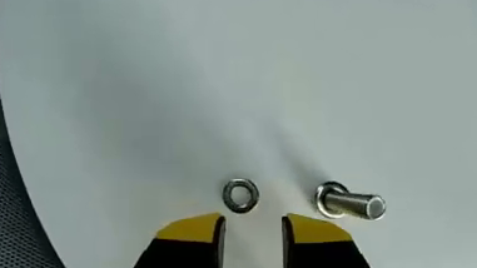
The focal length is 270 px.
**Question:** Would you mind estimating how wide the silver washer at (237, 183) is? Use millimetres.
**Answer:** 19 mm or so.

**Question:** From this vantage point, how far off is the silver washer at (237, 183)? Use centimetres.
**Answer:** About 14 cm from the camera.

